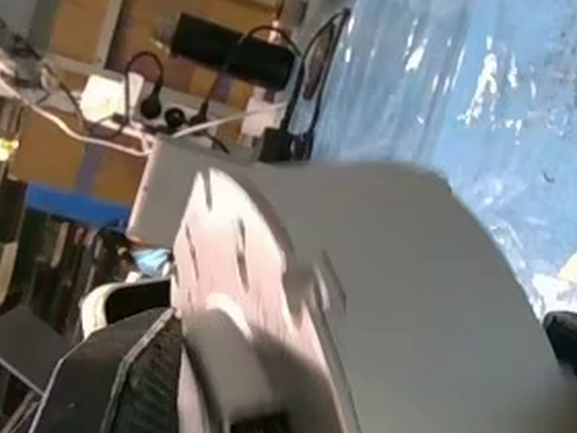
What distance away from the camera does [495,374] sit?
0.270 ft

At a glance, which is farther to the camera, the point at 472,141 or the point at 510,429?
the point at 472,141

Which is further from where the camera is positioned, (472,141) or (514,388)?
(472,141)

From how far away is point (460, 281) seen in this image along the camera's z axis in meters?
0.09

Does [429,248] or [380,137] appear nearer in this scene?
[429,248]

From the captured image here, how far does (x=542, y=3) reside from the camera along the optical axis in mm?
398

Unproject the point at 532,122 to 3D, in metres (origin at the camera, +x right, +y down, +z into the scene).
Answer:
(0.108, -0.041, 0.365)

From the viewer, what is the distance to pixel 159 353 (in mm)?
86

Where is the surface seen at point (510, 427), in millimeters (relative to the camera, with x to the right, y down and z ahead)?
(22, 21, 79)

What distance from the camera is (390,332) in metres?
0.08

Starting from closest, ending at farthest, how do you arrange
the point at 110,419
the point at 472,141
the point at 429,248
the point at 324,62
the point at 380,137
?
the point at 110,419 → the point at 429,248 → the point at 472,141 → the point at 380,137 → the point at 324,62

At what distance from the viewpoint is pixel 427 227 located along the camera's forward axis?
0.10 meters

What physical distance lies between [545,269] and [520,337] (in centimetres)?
23.4

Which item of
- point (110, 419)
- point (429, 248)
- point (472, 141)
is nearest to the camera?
point (110, 419)

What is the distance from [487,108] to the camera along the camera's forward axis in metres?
0.43

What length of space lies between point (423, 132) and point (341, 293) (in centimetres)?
45.7

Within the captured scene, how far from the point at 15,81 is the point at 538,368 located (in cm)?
132.8

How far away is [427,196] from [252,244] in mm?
22

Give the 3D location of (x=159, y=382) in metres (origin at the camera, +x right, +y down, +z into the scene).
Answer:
(-0.013, 0.017, 0.084)

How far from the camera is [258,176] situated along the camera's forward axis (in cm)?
10.3

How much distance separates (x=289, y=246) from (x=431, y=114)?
1.487 feet

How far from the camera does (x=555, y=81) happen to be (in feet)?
1.16

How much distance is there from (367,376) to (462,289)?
16 mm
